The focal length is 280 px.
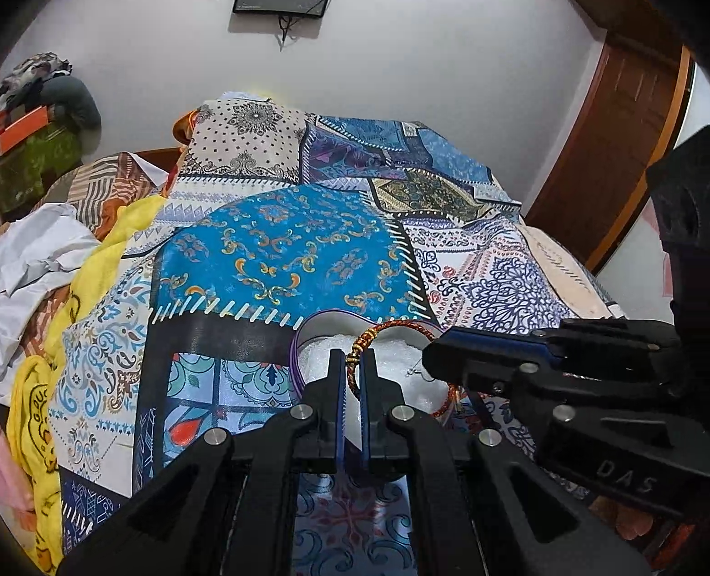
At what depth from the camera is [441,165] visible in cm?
63.3

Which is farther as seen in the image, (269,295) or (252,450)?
(269,295)

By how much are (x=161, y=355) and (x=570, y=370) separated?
0.230 m

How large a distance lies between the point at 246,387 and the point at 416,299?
0.156 meters

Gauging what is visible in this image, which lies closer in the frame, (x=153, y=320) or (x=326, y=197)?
(x=153, y=320)

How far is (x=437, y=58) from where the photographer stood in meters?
1.047

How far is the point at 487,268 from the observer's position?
0.255 m

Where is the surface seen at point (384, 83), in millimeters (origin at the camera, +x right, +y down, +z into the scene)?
(148, -1034, 1135)

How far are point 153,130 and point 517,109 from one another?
215.0 centimetres

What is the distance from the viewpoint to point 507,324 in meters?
0.191

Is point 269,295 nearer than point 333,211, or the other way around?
point 269,295

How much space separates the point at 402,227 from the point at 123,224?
1.327ft

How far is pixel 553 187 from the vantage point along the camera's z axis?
166.0 centimetres

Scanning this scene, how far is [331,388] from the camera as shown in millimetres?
93

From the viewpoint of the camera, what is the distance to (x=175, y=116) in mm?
960

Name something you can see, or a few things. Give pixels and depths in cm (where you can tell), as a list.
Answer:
- white-lined purple tin (295,354): 14.0 cm
- red-and-gold braided bracelet (401,329)

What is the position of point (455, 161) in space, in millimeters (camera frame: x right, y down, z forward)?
(268, -341, 661)

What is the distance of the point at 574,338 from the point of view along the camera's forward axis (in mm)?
101
